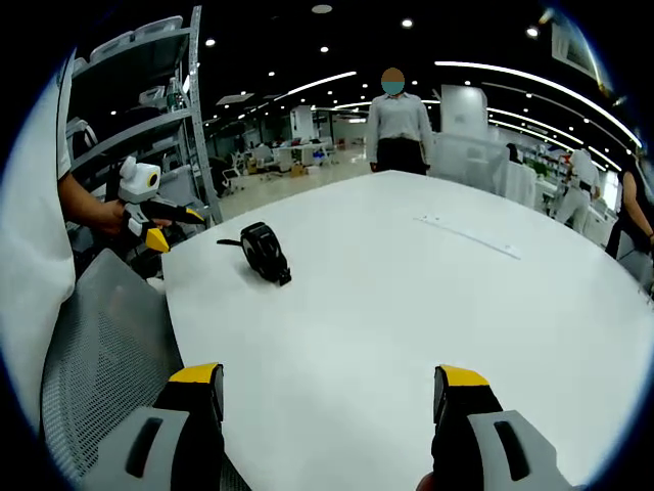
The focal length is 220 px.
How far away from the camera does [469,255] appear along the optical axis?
356mm

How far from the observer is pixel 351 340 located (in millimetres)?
240

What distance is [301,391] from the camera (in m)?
0.19

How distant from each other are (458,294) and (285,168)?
4913 mm

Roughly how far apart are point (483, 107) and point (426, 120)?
3445 millimetres

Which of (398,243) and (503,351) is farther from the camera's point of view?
(398,243)

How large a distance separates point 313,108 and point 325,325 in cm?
635.2

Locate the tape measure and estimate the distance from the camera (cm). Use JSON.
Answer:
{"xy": [265, 251], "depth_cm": 33.5}

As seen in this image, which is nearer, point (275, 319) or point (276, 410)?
point (276, 410)

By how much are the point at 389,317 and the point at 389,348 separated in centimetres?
4.7

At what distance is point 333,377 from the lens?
0.20 meters

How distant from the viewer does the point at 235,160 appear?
15.119ft

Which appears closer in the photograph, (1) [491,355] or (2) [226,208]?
(1) [491,355]

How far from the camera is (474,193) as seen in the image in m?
0.67

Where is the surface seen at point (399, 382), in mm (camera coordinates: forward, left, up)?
(189, -70, -126)

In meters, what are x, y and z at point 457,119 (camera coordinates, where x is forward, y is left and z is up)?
(3.299, -2.696, 2.980)

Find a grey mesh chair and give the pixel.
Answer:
(111, 347)

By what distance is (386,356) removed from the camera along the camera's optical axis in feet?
0.71

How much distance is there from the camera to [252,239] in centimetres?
33.7
